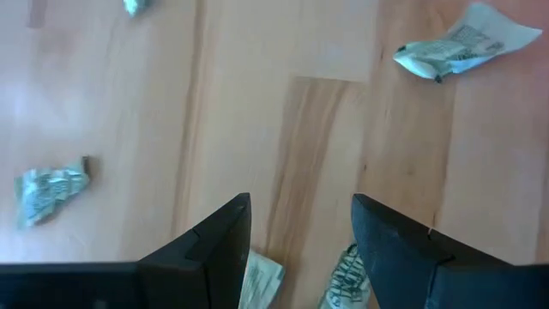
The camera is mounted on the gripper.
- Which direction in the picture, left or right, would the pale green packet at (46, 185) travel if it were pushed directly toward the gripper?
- right
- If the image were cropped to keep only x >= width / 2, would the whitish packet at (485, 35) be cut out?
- no
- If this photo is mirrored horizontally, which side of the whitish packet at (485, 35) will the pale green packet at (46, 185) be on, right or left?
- right
